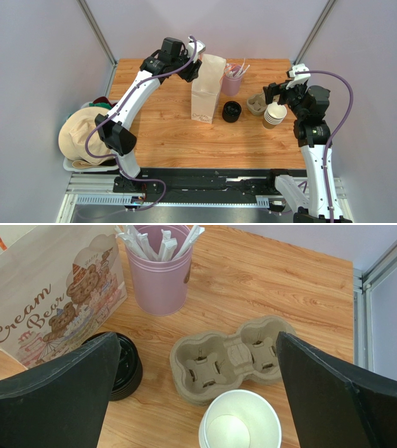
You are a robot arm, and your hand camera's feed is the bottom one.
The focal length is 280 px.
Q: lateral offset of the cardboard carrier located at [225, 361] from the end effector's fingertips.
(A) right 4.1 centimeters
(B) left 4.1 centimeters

(A)

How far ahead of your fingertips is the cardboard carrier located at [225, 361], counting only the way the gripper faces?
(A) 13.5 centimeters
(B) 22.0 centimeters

(A)

